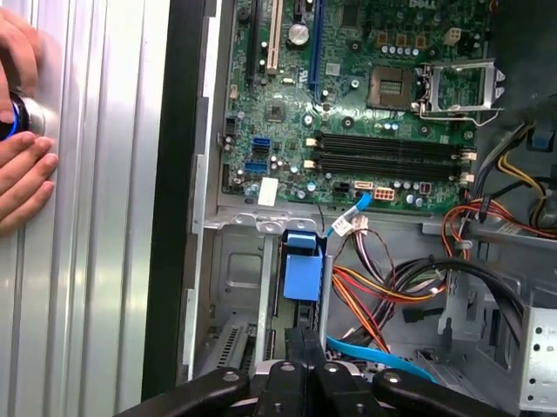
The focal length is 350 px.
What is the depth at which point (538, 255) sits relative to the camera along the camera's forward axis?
9.29 inches

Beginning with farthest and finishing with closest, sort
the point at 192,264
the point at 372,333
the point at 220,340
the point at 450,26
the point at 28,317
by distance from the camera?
1. the point at 28,317
2. the point at 450,26
3. the point at 220,340
4. the point at 372,333
5. the point at 192,264

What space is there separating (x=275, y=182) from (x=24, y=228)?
0.286 metres

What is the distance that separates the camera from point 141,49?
0.356 m

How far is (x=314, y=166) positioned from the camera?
325 mm

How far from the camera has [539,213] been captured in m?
0.307

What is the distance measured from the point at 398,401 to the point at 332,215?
254mm

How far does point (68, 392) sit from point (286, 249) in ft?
1.105

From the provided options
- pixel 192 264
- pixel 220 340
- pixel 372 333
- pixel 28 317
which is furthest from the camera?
pixel 28 317

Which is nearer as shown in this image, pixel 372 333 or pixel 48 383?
pixel 372 333

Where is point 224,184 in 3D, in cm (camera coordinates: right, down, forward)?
(-5.3, -2.8, 33.9)

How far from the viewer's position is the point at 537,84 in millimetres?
264

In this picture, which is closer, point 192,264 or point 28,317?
point 192,264

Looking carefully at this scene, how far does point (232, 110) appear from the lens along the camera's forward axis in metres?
0.338

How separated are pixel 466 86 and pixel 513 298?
0.205 metres

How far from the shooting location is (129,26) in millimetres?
355

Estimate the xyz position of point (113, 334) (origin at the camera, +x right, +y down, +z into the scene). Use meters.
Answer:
(-0.178, 0.131, 0.369)

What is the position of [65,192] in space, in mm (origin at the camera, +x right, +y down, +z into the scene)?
(-227, -22, 364)

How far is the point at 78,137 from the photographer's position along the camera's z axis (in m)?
0.361

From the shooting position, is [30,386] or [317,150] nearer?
[317,150]

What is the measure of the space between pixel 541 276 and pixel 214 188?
266 mm

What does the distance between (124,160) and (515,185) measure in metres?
0.401

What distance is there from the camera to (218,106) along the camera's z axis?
1.051 feet
